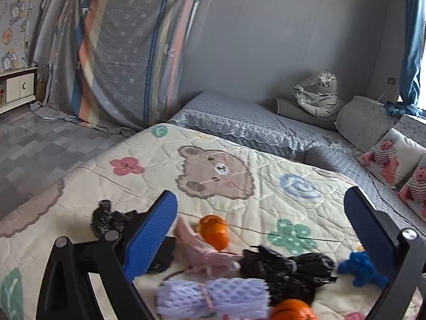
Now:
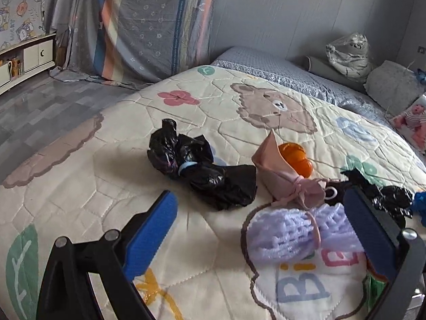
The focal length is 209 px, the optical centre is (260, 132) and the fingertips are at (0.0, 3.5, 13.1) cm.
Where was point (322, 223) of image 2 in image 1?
[213, 294]
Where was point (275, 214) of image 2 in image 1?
[168, 285]
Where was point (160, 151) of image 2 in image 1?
[97, 226]
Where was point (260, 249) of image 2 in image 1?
[160, 306]
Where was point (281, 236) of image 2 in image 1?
[172, 301]
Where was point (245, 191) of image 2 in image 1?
[163, 260]
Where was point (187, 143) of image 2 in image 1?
[119, 220]
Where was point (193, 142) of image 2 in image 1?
[123, 219]
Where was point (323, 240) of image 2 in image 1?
[215, 306]
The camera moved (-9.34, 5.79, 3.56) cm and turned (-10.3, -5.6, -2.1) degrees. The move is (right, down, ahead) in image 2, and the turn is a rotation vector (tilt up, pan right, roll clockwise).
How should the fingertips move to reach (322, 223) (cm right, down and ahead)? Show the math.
In image 1: (213, 294)
Lens distortion: too large to triangulate
Estimated depth: about 16.3 cm
Right of the camera: about 5.4 cm
Down from the camera: about 7.9 cm
Offset = (right, down, depth) - fingertips = (5.4, 7.9, 16.3) - (0.0, 3.5, 13.1) = (5.4, 4.4, 3.2) cm
If I closed now, would that point be between the fingertips? no
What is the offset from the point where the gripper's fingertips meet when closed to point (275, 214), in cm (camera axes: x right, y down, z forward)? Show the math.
In image 1: (168, 285)
Lens distortion: too large to triangulate
Estimated depth: about 15.4 cm
Right of the camera: about 1.2 cm
Down from the camera: about 6.4 cm
Offset = (right, down, depth) - fingertips = (1.2, 6.4, 15.4) - (0.0, 3.5, 13.1) = (1.2, 2.9, 2.3) cm
If I closed now, would that point be between the fingertips? no
